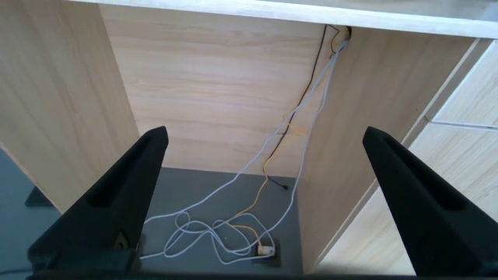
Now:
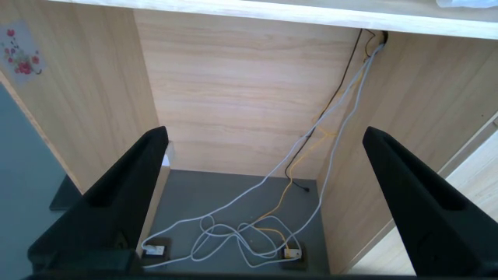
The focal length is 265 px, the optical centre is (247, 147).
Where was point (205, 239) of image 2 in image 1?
[179, 236]
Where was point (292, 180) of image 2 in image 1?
[268, 177]
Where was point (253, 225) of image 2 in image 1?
[228, 222]
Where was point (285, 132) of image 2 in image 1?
[260, 129]
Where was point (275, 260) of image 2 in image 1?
[248, 257]
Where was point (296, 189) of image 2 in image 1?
[275, 186]
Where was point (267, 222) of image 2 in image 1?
[242, 219]
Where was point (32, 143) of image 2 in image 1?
hidden
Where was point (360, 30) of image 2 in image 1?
[325, 26]
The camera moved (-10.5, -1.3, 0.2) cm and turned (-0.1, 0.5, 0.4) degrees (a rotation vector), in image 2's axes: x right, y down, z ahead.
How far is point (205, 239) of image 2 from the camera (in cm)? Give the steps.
Match in image 1: (179, 236)
Lens distortion: small
With the camera's turn undone = (179, 236) rotated by (0.1, -0.5, -0.4) degrees = (177, 236)
Shift in x = 177 - 205 = -28 px
Pixels from centre = 177 - 247 = -70 px
Depth = (focal length * move right - pixels from centre * move ahead) / shift = (265 * (-10.5) - (-70) * 0.2) / (-28) = (-2782.5 - (-14)) / (-28) = -2768.5 / (-28) = 98.9 cm
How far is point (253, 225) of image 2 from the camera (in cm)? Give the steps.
Match in image 1: (228, 222)
Lens distortion: small
With the camera's turn undone = (228, 222) rotated by (0.1, -0.5, -0.4) degrees = (226, 222)
Shift in x = 226 - 253 = -27 px
Pixels from centre = 226 - 247 = -21 px
Depth = (focal length * move right - pixels from centre * move ahead) / shift = (265 * (-10.5) - (-21) * 0.2) / (-27) = (-2782.5 - (-4.2)) / (-27) = -2778.3 / (-27) = 102.9 cm
